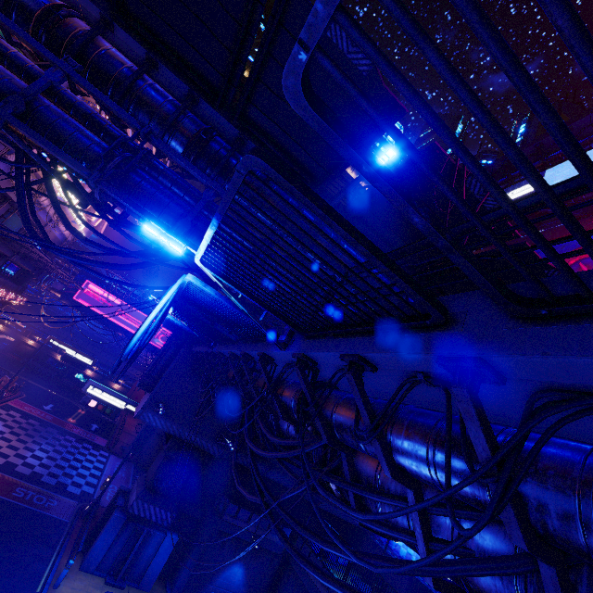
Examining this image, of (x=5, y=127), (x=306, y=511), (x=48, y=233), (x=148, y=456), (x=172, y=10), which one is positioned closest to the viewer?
(x=5, y=127)

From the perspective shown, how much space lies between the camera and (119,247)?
906 centimetres

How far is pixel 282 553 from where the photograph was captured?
65.3 feet

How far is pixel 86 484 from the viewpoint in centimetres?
2392

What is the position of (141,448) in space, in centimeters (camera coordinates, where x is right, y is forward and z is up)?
(-1938, 3703, -1904)

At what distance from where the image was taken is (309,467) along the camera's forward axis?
397 centimetres

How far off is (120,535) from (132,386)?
43.0 meters

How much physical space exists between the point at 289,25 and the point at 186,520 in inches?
996

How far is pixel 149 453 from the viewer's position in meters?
33.9

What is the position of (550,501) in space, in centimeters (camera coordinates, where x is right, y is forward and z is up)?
(198, 231, -160)

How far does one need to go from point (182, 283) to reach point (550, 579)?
21.2 ft

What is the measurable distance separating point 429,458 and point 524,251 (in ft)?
7.77

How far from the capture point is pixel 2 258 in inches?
894

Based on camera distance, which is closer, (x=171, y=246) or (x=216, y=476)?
(x=171, y=246)

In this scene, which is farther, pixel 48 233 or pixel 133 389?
pixel 133 389

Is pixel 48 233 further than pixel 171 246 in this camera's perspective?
Yes

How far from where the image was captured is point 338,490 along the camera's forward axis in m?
5.87

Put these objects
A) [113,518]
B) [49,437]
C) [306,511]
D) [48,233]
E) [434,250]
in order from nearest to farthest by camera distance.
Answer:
1. [434,250]
2. [113,518]
3. [306,511]
4. [48,233]
5. [49,437]

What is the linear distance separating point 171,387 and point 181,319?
30.3 feet

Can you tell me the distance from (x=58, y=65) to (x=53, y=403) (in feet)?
140

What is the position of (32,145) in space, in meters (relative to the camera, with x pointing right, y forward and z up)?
(-7.50, 8.44, 4.31)

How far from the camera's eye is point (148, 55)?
932cm

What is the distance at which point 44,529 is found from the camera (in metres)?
17.0
